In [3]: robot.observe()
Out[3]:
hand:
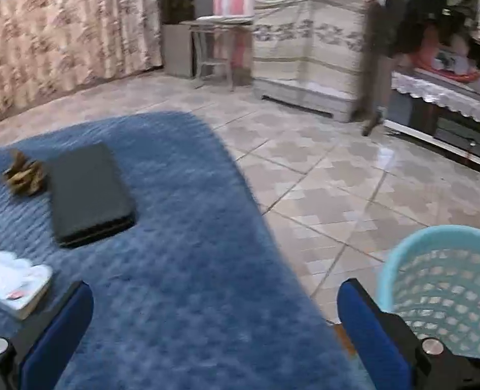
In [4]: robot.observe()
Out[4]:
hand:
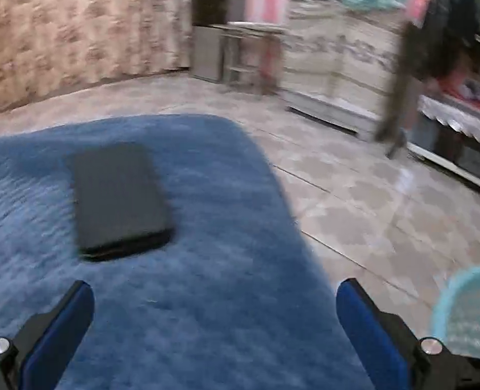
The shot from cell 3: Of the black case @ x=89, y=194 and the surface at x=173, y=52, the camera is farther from the surface at x=173, y=52.
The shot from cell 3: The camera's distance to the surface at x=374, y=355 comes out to 0.079 meters.
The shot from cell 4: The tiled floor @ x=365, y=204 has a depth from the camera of 1.260 meters.
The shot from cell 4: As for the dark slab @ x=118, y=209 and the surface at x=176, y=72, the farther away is the surface at x=176, y=72.
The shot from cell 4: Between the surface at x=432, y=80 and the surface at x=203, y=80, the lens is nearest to the surface at x=432, y=80.
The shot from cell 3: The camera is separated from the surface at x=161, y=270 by 0.228 meters.
